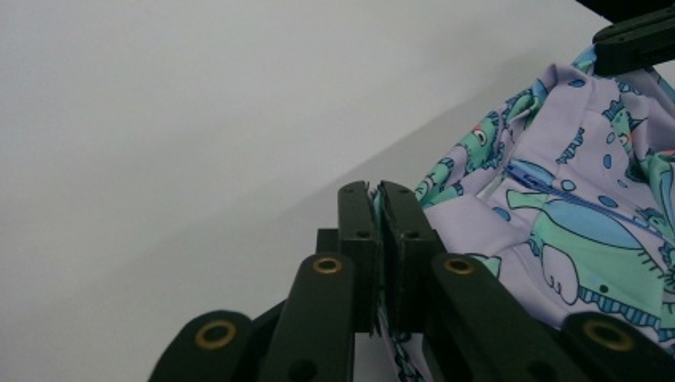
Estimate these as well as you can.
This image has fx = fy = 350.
(1) Say the depth of the spot at (86, 99). Report lengths in millimetres.
Solution: 189 mm
(2) Tell me the distance between the camera and the garment located at (559, 239). Report lengths in millimetres.
Solution: 144 mm
(3) From this vantage point, how far off is the spot at (413, 150)? Report lengths in millimetres.
Solution: 220 mm
